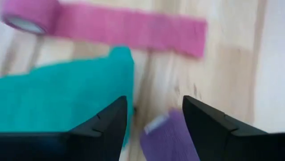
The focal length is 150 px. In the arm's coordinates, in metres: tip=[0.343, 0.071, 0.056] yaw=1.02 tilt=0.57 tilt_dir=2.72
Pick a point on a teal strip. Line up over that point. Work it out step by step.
Teal strip: at (62, 96)
Going straight down, the gripper lands at: (154, 107)
Error right in the picture ~ -0.108 m
Error up in the picture ~ 0.012 m
Picture right, in the arm's axes = (cos(yaw), sin(yaw)) = (cos(1.02), sin(1.02)) = (0.523, 0.852)
Picture up, in the arm's axes = (-sin(yaw), cos(yaw)) = (-0.852, 0.523)
Move = error right * picture right + error up * picture up = -0.108 * (0.523, 0.852) + 0.012 * (-0.852, 0.523) = (-0.067, -0.086) m
Target = tip + move = (0.343, 0.071) + (-0.067, -0.086) = (0.276, -0.015) m
Length of the move = sqrt((-0.067)**2 + (-0.086)**2) = 0.109 m
Lined up before the move (within 0.02 m)? 0.109 >= 0.02, so no
